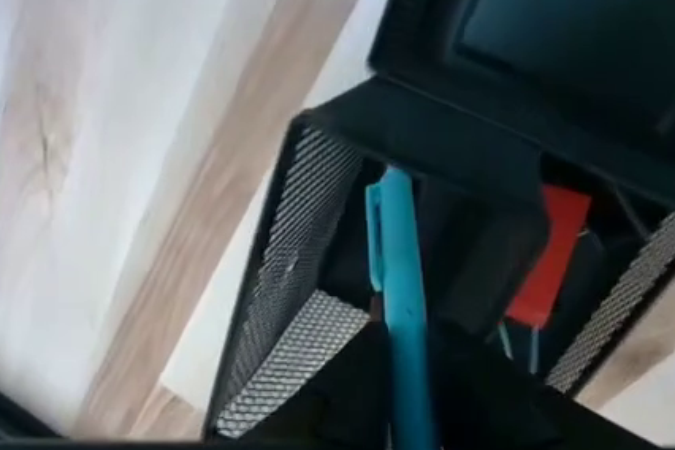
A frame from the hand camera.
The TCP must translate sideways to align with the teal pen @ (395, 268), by 0.005 metres to the left.
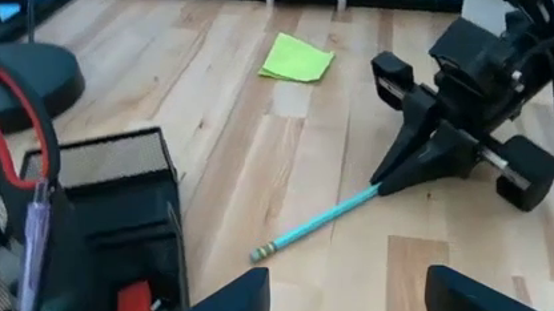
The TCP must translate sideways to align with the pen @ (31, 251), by 0.146 metres to the left.
